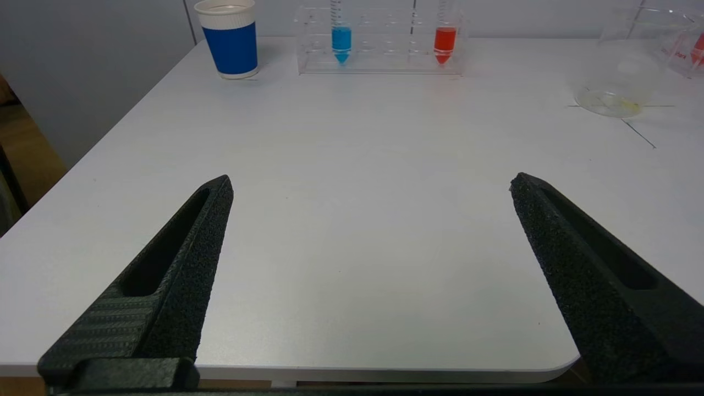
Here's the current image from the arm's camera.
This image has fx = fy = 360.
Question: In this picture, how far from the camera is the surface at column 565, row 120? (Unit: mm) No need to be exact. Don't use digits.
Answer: four hundred thirteen millimetres

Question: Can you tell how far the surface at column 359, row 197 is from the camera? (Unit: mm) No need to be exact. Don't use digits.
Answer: three hundred sixteen millimetres

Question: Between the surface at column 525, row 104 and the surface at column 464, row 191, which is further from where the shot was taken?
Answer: the surface at column 525, row 104

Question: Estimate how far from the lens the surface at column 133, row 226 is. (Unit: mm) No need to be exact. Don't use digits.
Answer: two hundred ninety-two millimetres

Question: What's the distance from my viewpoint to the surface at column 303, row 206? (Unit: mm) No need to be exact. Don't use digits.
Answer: three hundred eight millimetres

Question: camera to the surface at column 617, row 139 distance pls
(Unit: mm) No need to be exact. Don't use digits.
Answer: three hundred eighty-two millimetres

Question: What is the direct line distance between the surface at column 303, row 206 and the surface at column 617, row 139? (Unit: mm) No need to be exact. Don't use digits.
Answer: three hundred forty-six millimetres

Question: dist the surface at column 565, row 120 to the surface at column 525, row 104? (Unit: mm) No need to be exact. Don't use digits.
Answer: fifty-two millimetres

